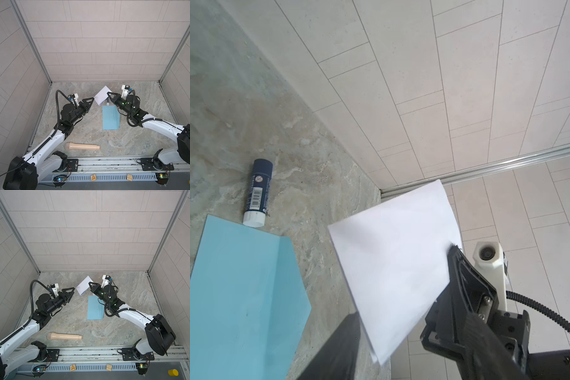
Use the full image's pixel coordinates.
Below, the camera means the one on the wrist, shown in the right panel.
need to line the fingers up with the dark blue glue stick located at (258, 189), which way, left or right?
Left
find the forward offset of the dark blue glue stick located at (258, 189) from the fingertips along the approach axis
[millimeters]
Approx. 231 millimeters
